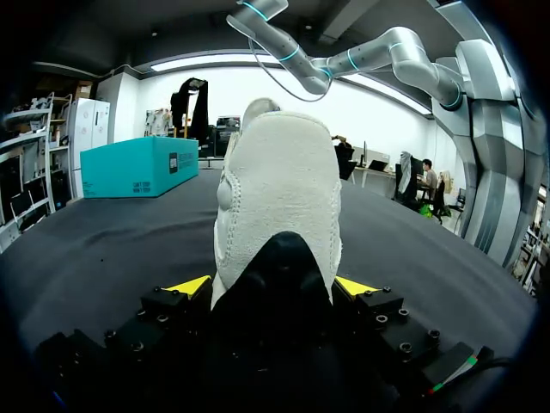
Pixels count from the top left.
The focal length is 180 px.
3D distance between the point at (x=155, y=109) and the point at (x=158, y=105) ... 0.11 metres
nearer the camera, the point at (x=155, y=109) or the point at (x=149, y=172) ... The point at (x=149, y=172)
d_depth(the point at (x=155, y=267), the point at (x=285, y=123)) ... 0.07 metres
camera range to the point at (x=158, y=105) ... 2.55 metres
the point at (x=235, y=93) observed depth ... 2.68 metres
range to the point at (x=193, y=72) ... 2.44 metres
